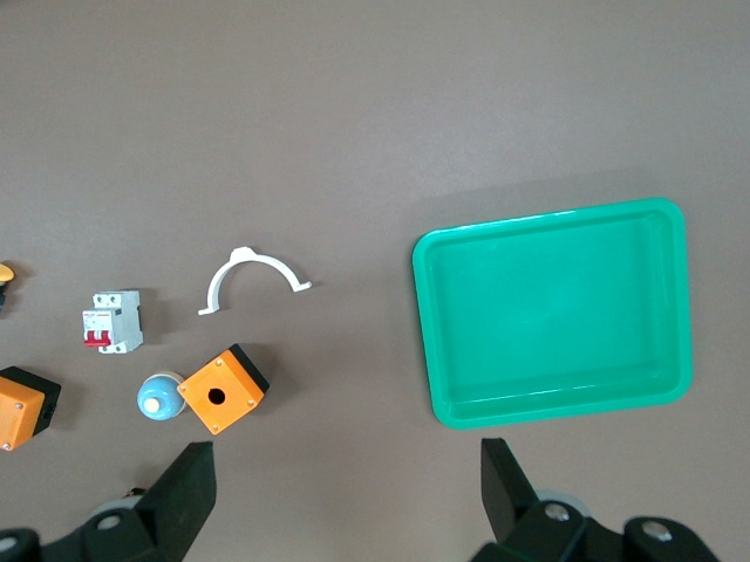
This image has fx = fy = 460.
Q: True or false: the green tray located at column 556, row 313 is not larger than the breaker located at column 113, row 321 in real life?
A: false
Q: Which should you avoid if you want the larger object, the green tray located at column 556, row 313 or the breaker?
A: the breaker
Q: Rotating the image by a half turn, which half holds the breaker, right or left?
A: right
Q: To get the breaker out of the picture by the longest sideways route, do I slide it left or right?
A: right
